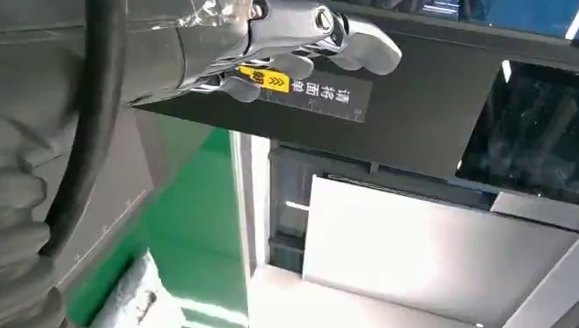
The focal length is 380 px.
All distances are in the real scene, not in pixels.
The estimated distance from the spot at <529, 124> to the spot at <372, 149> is 149 millimetres.
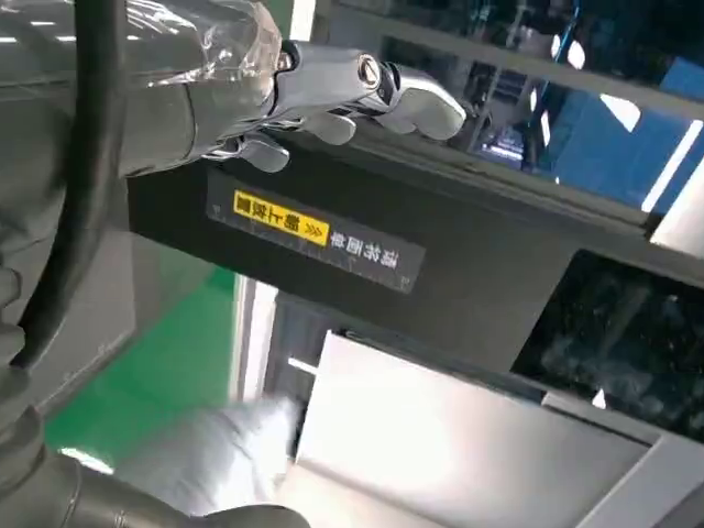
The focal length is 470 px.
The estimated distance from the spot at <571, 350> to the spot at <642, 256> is 97 millimetres.
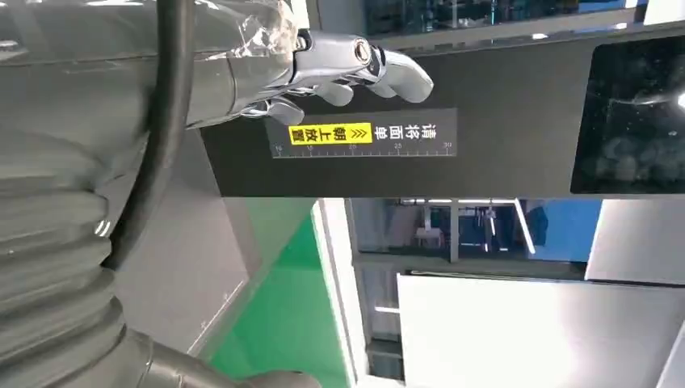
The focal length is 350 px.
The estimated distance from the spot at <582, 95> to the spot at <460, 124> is 105 millimetres.
